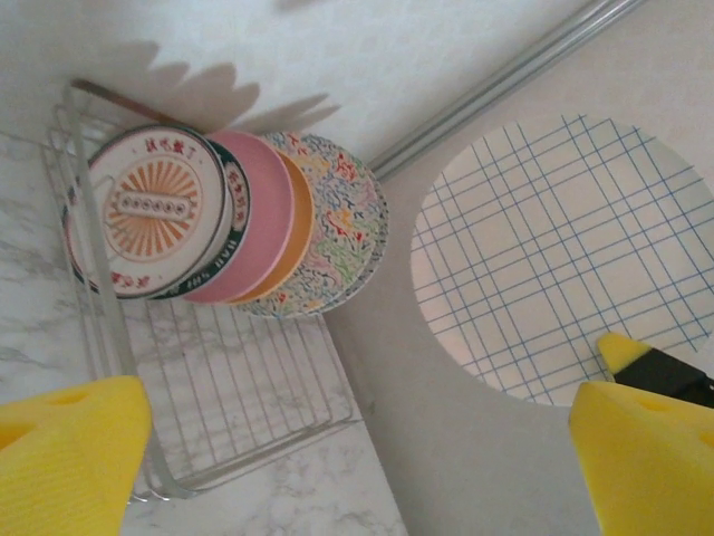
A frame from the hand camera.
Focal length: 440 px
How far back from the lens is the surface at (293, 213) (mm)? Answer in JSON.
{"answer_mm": 461}
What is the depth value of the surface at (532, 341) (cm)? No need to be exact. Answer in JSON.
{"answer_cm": 38}
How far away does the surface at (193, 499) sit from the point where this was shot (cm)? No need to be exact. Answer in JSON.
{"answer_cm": 42}
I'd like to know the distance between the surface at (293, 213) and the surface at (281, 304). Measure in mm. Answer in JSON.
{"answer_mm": 128}
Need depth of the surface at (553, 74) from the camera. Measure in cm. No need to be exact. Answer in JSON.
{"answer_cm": 68}
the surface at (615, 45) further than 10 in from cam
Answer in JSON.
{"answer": true}
